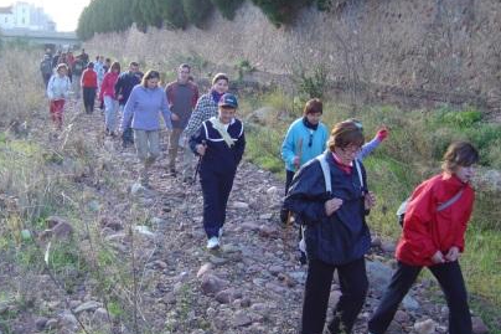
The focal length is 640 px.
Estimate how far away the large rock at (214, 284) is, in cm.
564.5
